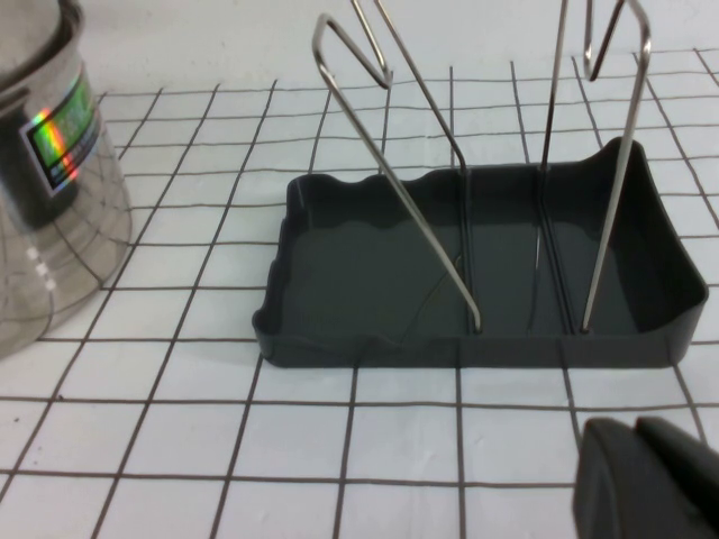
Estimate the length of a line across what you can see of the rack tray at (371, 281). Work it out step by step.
Real size: about 21.0 cm
Edges: (276, 257), (686, 252)
Size in the image = sqrt((686 - 276)^2 + (257 - 252)^2) = 410 px
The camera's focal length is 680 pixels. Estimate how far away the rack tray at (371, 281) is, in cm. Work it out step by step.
Depth = focal length * real size / size in the image = 680 * 21.0 / 410 = 34.8 cm
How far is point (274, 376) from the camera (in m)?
0.33
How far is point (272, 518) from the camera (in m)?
0.28
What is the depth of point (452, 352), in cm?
31.9
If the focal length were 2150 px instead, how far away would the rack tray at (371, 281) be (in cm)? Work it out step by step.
Depth = focal length * real size / size in the image = 2150 * 21.0 / 410 = 110.1 cm
